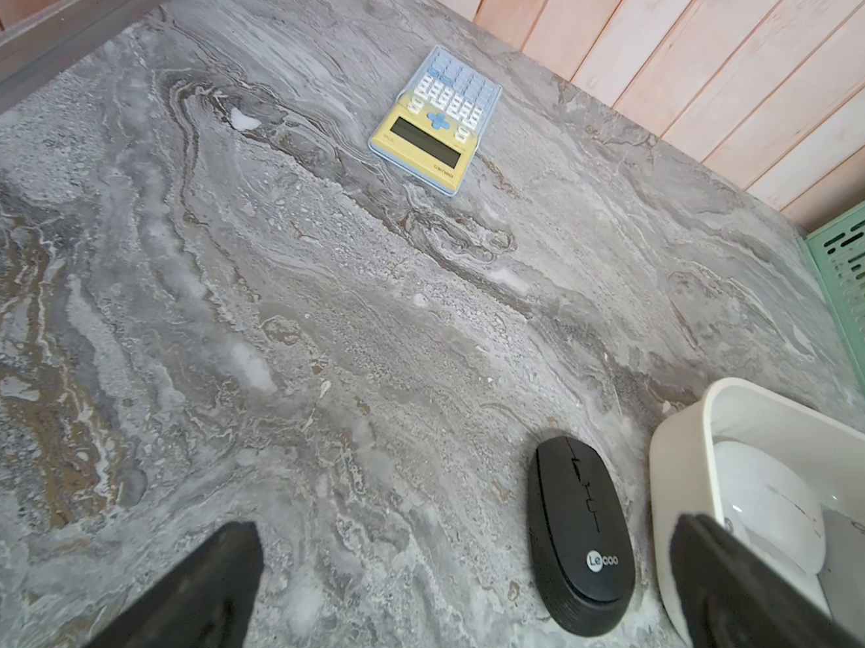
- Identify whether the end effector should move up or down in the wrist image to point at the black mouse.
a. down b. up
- a. down
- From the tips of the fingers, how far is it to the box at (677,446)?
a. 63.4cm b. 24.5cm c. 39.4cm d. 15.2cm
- b. 24.5cm
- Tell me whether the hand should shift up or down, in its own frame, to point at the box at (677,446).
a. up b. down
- b. down
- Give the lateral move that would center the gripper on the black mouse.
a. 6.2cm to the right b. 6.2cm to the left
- a. 6.2cm to the right
